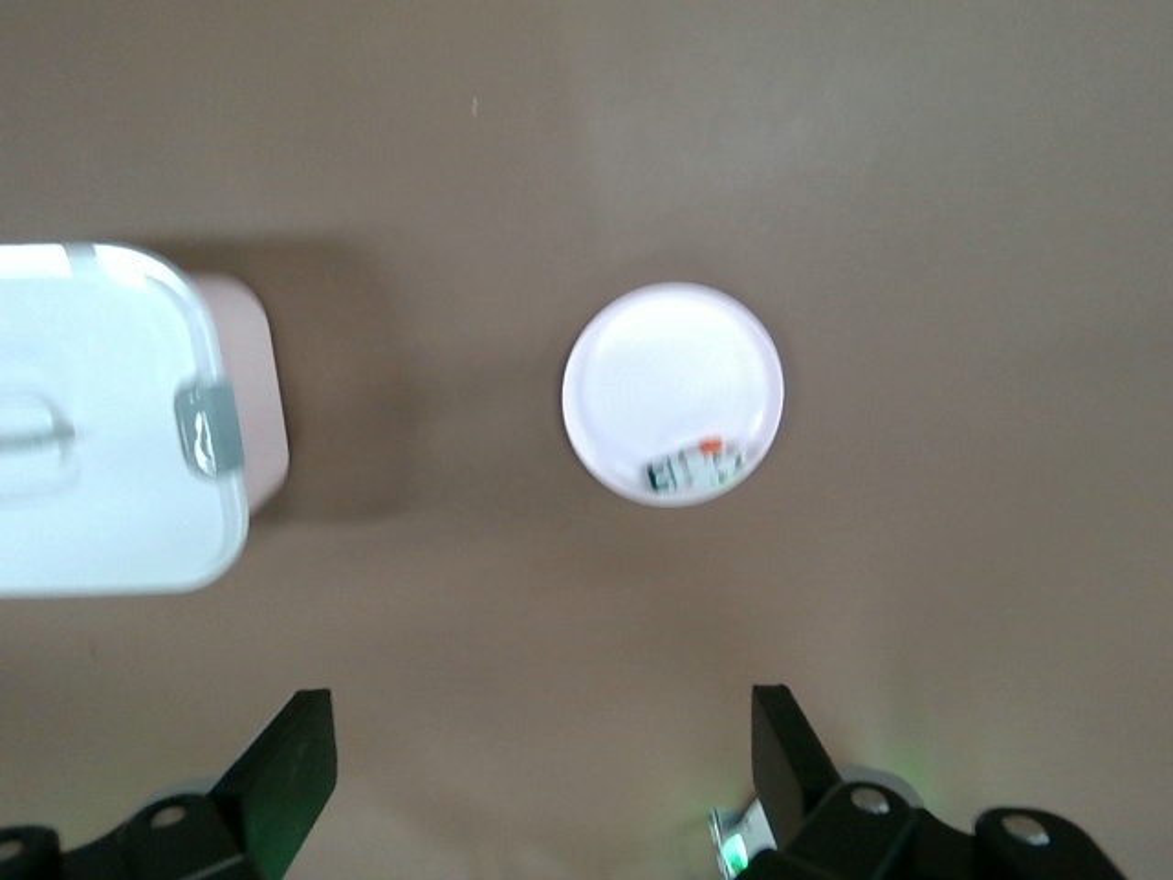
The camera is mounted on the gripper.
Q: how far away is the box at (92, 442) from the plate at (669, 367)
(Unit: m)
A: 0.43
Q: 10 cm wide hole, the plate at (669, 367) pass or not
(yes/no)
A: No.
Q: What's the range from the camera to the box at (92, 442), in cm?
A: 48
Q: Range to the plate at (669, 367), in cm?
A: 59
